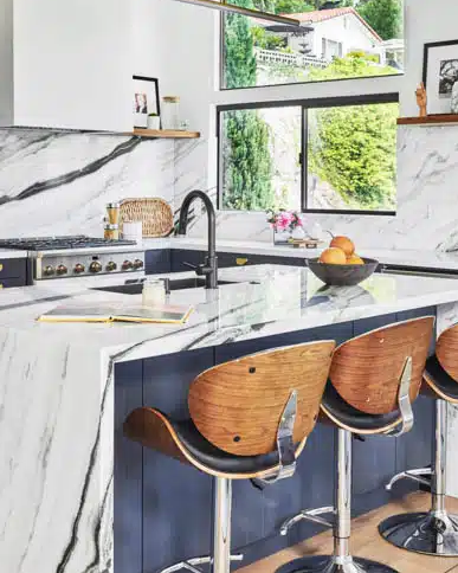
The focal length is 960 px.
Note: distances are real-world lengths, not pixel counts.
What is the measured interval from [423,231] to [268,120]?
5.13 feet

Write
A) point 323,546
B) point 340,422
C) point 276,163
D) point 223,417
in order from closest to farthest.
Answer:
1. point 223,417
2. point 340,422
3. point 323,546
4. point 276,163

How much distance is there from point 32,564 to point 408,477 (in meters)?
1.89

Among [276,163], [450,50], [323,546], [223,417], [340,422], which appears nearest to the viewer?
[223,417]

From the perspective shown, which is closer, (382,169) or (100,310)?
(100,310)

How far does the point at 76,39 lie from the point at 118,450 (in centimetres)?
379

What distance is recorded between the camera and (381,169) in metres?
6.35

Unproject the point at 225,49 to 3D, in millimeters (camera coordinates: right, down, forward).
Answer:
(-27, -1789, 7125)

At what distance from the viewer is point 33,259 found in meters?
5.60

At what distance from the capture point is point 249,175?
23.3ft

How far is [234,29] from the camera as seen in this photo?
23.1 feet

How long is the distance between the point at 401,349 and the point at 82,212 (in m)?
4.01

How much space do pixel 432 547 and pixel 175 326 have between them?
141 cm

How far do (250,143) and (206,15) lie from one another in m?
1.01

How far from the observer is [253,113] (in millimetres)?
6995

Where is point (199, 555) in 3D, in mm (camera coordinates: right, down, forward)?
(-95, 862, 3205)

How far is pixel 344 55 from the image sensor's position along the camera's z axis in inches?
255

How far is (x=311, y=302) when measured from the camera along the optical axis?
331cm

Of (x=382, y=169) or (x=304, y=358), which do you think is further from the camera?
(x=382, y=169)

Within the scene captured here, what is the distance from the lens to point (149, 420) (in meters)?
2.69

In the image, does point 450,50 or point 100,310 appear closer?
point 100,310

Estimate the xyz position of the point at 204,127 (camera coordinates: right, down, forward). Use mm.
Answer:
(-187, -1197, 7163)

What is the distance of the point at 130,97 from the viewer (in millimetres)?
6513
